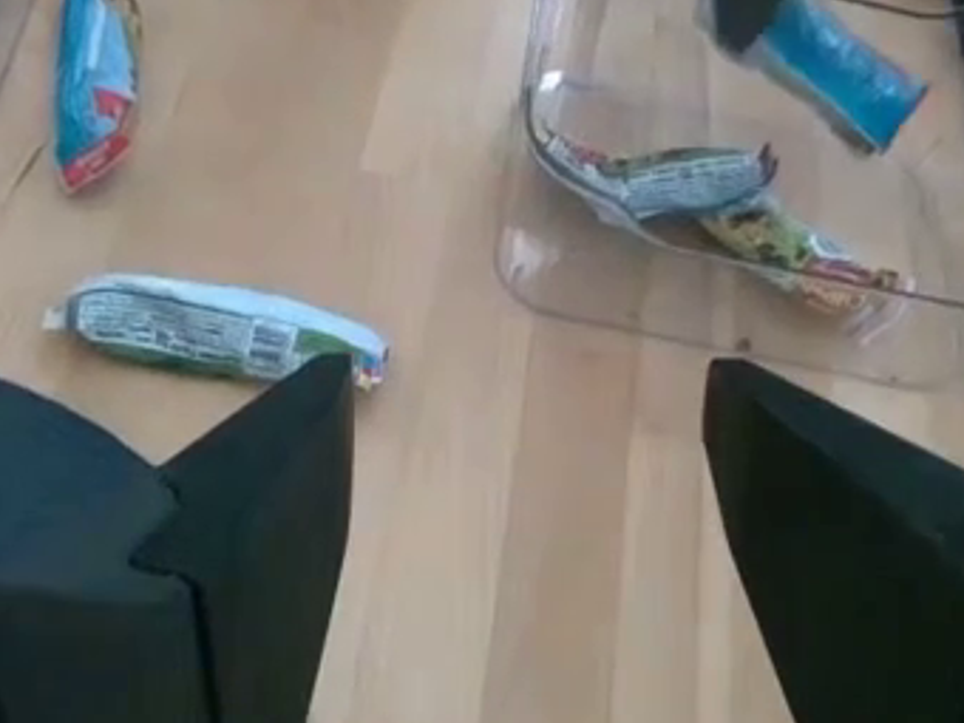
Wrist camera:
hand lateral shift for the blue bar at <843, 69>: right: 15.3 centimeters
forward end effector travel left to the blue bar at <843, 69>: 28.4 centimeters
